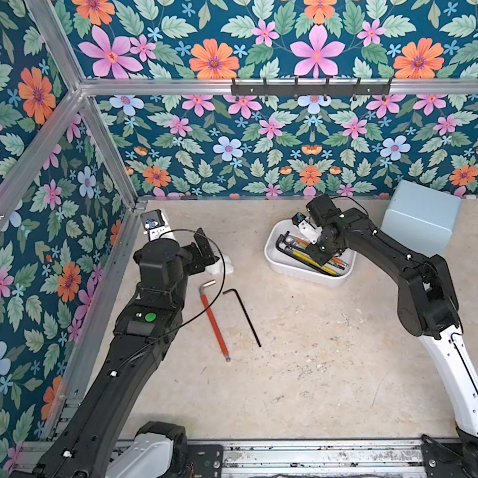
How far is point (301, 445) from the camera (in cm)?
77.8
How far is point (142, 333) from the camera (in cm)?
53.5
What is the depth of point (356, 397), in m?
0.84
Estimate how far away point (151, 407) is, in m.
0.83
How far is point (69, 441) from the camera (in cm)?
42.1
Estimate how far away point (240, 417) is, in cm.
81.7
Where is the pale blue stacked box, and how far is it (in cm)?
(426, 218), 95.7 cm
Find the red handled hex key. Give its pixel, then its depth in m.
(203, 297), 1.000 m
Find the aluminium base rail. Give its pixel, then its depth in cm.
(434, 469), 74.5 cm
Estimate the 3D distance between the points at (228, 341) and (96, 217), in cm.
54.0
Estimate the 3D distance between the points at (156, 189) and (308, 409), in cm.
83.3
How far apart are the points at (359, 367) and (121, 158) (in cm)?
91.1
